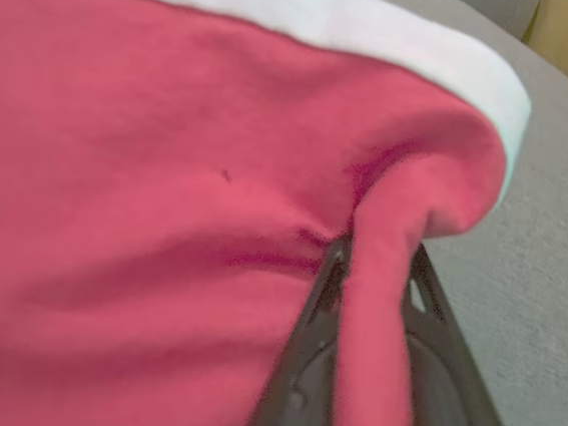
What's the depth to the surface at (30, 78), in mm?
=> Somewhere near 121 mm.
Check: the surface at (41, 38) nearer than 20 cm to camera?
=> Yes
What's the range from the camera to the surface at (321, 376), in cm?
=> 7.0 cm from the camera.
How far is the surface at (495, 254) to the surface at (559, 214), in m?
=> Close to 0.063 m.
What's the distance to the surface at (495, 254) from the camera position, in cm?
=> Roughly 19.8 cm.
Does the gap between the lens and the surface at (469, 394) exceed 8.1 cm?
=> No
